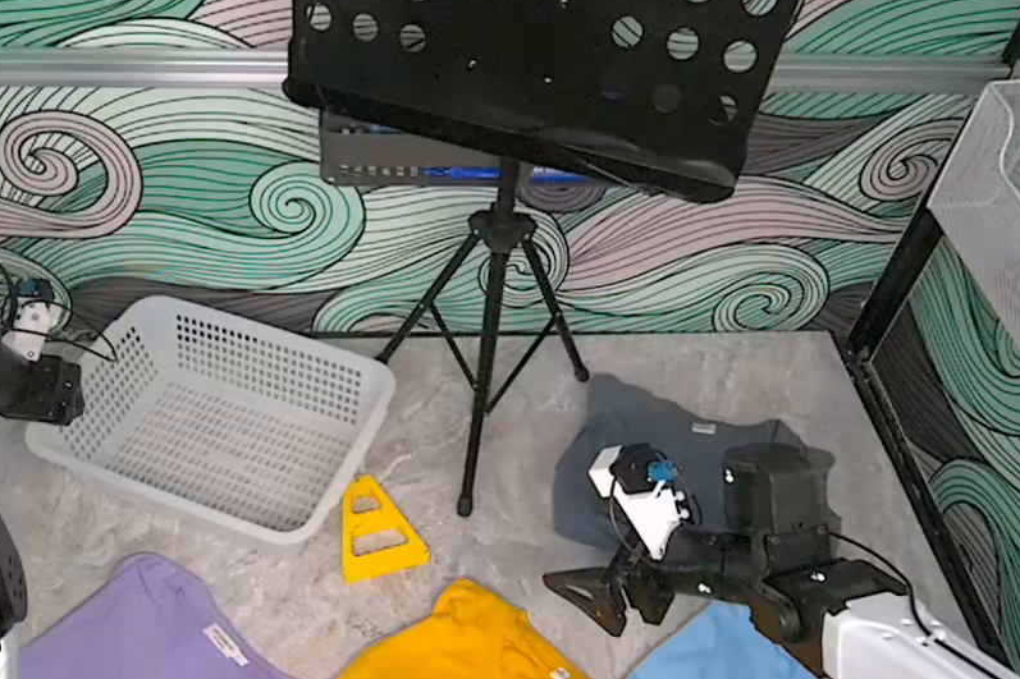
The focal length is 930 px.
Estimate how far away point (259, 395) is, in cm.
114.6
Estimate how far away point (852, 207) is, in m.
1.12
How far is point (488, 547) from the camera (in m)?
1.04
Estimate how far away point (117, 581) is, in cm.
99.2
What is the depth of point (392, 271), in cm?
120.9
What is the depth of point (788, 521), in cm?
67.5
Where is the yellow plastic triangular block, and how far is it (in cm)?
(379, 541), 102.6 cm
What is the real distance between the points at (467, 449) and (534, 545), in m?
0.13
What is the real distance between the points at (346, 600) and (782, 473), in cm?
48.8
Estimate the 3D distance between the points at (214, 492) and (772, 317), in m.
0.78
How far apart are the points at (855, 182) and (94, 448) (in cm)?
95.3
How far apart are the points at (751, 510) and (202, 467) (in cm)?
62.9
